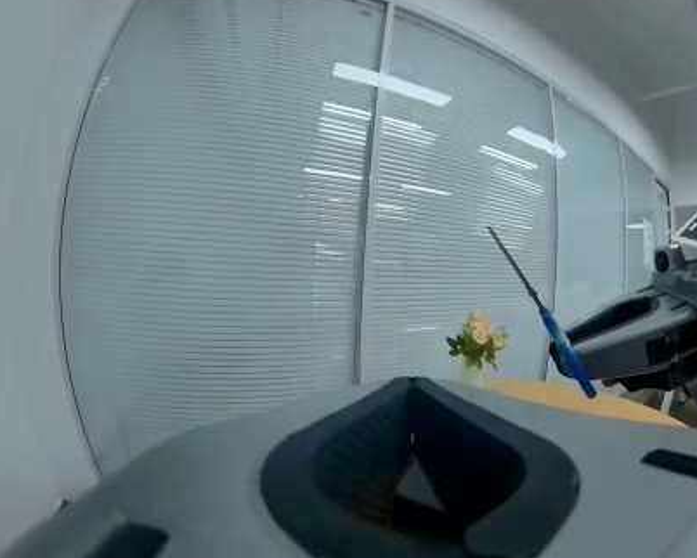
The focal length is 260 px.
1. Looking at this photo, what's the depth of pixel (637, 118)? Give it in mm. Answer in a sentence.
Measured from the camera, pixel (637, 118) is 1366 mm away.
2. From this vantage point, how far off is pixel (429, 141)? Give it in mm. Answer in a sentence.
The estimated depth of pixel (429, 141) from the camera is 940 mm.
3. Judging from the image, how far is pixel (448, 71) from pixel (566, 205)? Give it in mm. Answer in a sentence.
The segment joining pixel (448, 71) and pixel (566, 205) has a length of 1014 mm.
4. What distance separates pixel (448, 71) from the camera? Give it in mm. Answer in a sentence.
Along the camera's viewing axis, pixel (448, 71) is 929 mm out.
